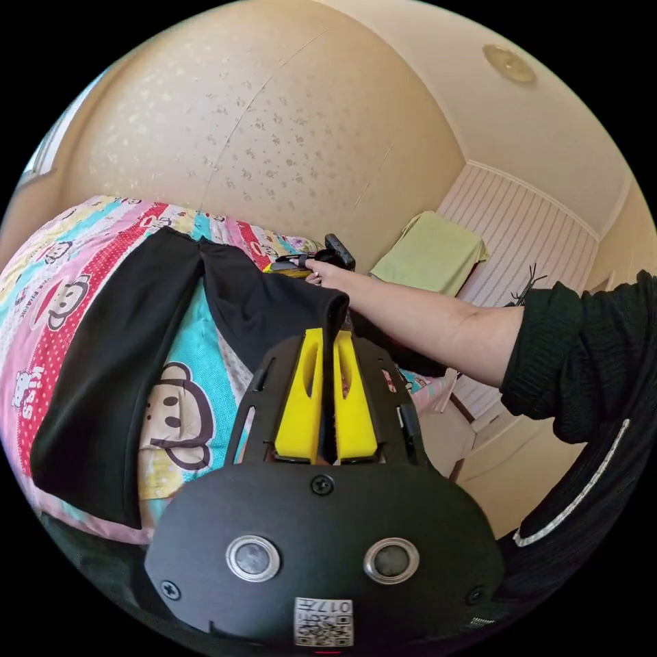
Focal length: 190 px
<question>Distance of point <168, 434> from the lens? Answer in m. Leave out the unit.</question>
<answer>0.173</answer>
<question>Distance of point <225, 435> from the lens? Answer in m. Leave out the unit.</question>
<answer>0.216</answer>
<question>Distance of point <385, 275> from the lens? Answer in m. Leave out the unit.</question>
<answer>2.114</answer>
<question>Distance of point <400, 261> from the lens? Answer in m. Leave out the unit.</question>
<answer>2.024</answer>
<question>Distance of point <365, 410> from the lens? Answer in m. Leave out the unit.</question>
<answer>0.075</answer>
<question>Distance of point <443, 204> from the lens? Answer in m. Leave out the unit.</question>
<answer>1.959</answer>
